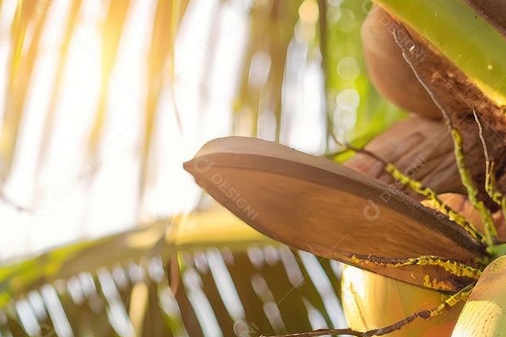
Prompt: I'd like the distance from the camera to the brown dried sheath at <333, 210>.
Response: 1.17 m

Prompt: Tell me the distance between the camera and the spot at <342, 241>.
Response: 1.22 m

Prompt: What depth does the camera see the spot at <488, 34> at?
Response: 1.26 m

